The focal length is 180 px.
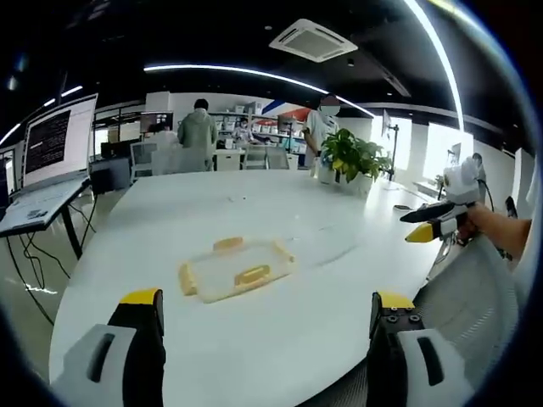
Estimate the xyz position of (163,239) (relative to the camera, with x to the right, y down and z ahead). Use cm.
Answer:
(-24.3, 6.8, 35.8)

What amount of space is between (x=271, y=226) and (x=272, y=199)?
0.750 feet

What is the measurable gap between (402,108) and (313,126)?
13.435 feet

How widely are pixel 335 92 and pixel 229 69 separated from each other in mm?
3096

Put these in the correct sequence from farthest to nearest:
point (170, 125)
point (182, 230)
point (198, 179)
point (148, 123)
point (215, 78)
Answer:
point (215, 78), point (170, 125), point (148, 123), point (198, 179), point (182, 230)

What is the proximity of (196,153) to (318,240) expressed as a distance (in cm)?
133.4

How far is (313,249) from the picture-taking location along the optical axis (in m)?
0.377

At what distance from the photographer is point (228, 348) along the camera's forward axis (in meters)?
0.161

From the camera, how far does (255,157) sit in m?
3.048

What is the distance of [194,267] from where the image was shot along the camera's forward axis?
0.952ft

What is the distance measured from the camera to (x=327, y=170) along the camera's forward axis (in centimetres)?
103.0

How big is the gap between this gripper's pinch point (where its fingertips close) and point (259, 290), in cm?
15.6

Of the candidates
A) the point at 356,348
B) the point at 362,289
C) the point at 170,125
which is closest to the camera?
the point at 356,348

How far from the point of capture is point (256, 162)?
3055 mm

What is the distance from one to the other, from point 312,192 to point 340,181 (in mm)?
247

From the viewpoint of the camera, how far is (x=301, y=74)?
359.5 cm

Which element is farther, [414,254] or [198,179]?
[198,179]

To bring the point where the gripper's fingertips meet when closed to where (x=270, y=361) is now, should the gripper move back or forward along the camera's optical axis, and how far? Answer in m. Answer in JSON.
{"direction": "forward", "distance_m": 0.025}

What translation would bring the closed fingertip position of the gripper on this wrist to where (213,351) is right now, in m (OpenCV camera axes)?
(-0.062, 0.114, 0.029)

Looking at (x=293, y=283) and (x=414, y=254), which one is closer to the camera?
(x=293, y=283)

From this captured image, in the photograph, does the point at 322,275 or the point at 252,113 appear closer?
the point at 322,275

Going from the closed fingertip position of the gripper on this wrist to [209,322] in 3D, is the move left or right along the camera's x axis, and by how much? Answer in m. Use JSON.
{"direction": "left", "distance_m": 0.076}

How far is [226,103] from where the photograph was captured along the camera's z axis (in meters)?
5.095

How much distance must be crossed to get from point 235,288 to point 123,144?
5.302 metres

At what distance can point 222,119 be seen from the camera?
17.178 feet

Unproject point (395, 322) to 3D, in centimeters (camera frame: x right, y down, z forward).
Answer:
(6.3, 5.6, 5.9)

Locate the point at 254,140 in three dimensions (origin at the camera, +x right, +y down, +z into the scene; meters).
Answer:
(-0.475, -2.209, 5.417)
